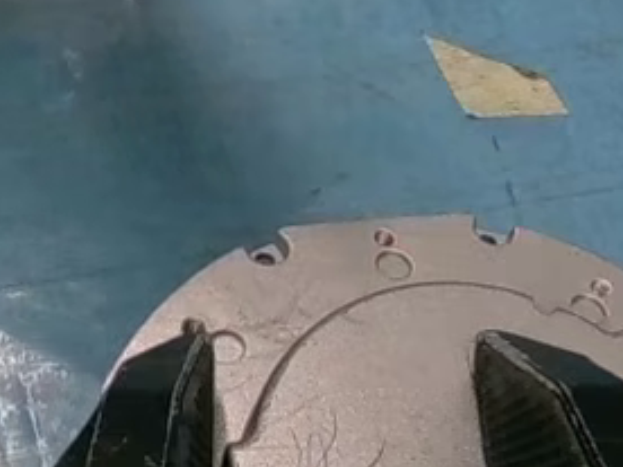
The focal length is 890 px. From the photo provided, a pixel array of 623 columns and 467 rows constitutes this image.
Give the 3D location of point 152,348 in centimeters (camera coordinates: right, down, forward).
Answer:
(-1.7, 1.2, 9.4)

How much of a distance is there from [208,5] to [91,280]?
84mm

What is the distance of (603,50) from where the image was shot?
0.221m

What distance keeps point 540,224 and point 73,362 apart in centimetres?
9.5

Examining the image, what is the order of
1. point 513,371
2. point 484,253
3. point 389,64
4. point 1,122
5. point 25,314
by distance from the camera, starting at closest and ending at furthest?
point 513,371 < point 484,253 < point 25,314 < point 1,122 < point 389,64

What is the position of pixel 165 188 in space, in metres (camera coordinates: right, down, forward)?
(-0.028, -0.009, 0.173)

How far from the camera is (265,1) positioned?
8.48 inches

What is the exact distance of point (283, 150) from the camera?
184 millimetres

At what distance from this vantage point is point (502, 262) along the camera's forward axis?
0.380ft

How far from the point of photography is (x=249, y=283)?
11.0 cm

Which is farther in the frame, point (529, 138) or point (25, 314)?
point (529, 138)

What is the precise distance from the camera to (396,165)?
18.6 cm

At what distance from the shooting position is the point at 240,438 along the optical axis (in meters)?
0.096

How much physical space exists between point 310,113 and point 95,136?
4.6 cm

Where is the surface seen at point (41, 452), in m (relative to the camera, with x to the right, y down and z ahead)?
(-0.042, 0.034, 0.135)

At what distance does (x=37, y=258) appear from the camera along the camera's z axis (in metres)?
0.157

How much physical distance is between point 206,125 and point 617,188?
0.086 metres

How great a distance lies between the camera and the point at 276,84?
0.646 ft

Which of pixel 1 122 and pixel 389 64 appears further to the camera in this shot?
pixel 389 64

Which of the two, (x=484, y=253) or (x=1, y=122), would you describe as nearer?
(x=484, y=253)

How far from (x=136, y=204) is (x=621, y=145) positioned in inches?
4.17

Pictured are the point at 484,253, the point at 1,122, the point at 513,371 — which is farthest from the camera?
the point at 1,122
